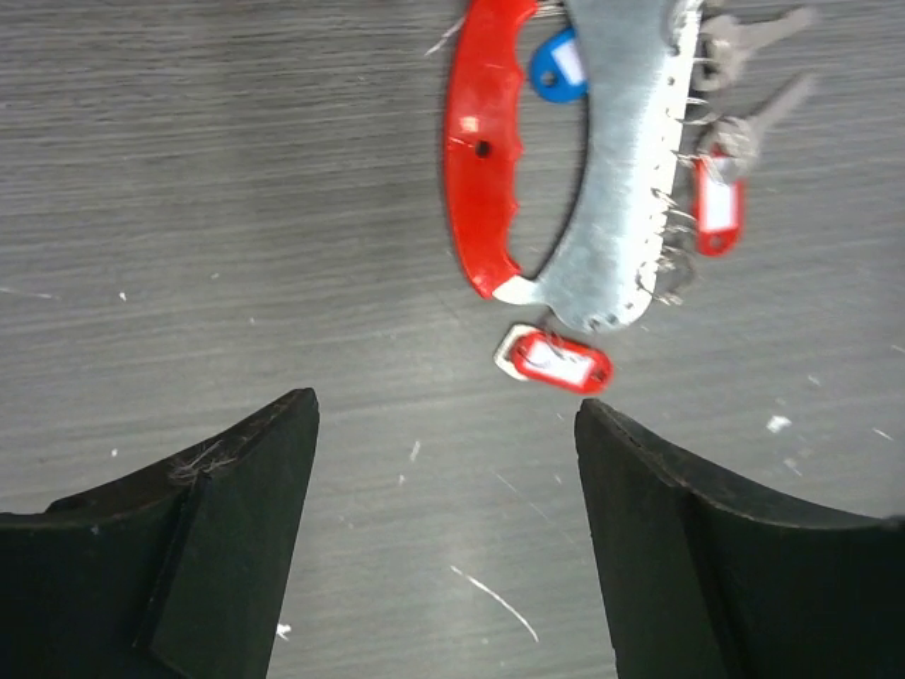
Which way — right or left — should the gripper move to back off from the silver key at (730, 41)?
left

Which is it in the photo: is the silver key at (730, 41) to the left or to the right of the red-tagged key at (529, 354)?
right

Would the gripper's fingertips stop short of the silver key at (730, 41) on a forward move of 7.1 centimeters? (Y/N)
Y

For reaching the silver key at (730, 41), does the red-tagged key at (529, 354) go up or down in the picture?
up

